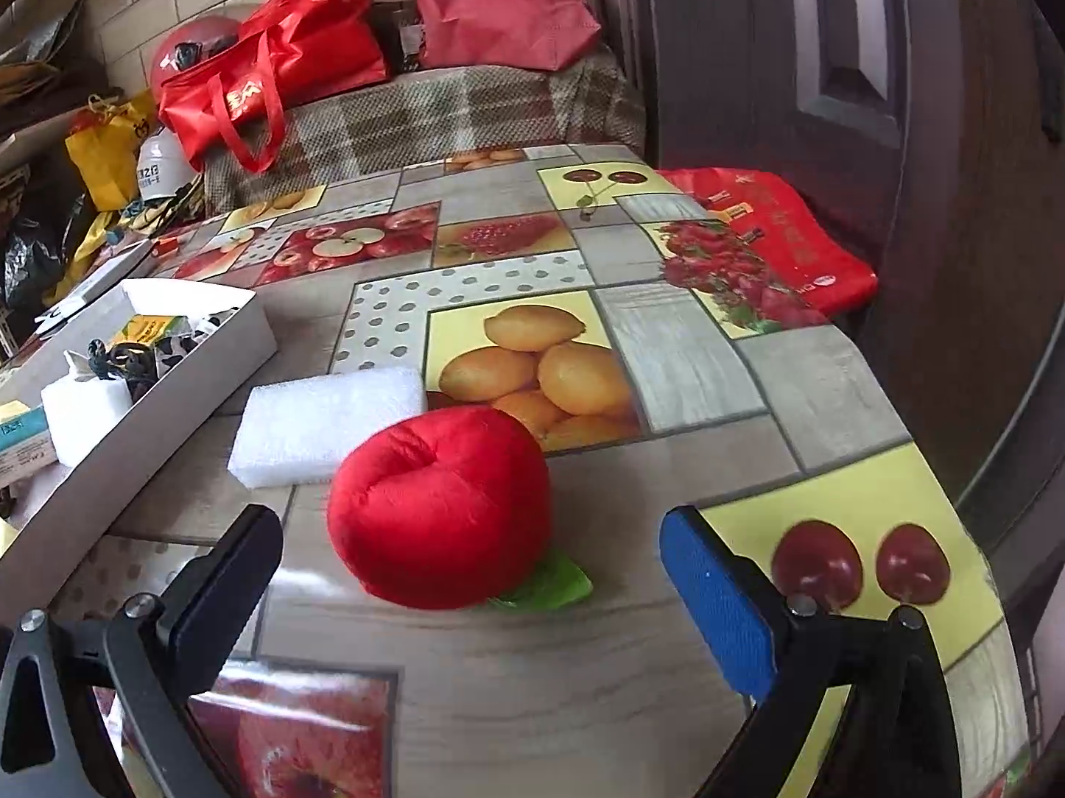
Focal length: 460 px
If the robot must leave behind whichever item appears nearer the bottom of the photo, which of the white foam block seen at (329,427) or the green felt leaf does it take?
The white foam block.
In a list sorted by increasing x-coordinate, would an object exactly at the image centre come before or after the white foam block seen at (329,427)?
After.
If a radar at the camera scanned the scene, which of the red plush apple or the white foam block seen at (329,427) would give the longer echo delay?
The white foam block.
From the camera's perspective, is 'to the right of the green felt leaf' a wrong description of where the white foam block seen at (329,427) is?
Yes.
